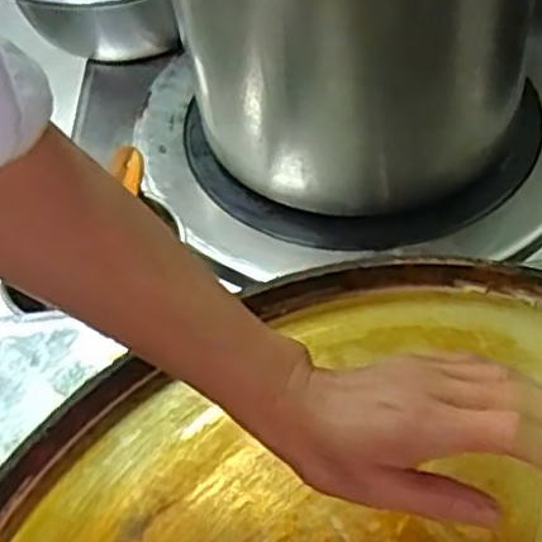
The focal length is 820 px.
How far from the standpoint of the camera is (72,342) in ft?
2.092

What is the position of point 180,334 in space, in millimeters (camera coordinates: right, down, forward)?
(-41, 28, 400)

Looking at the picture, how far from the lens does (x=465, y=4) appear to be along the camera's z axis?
2.270 ft

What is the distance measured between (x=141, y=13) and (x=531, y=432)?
86.4 centimetres

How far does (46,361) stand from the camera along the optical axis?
2.073 ft

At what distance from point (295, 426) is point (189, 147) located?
0.621m

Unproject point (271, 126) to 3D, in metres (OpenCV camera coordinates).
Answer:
(0.001, -0.144, 0.806)

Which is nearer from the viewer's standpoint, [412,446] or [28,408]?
[412,446]

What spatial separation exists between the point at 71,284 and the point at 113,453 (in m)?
0.175

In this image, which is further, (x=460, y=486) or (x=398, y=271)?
(x=398, y=271)

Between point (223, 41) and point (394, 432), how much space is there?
0.492m

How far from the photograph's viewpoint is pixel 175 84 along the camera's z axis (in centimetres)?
105.0

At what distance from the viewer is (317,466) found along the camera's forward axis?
1.290 ft

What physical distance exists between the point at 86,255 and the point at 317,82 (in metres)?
0.433

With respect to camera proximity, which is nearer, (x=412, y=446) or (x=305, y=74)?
(x=412, y=446)

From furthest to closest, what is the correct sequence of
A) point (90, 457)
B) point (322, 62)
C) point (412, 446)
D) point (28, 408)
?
point (322, 62), point (28, 408), point (90, 457), point (412, 446)

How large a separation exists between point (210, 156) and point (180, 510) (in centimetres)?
51.4

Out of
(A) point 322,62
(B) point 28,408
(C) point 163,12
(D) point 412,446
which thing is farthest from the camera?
(C) point 163,12

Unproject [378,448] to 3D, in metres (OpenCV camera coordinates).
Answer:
(0.049, 0.079, 0.377)

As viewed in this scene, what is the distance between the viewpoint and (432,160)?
836 millimetres

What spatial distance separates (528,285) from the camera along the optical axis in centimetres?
55.5

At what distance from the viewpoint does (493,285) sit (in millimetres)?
567

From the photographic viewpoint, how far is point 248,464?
52.2cm
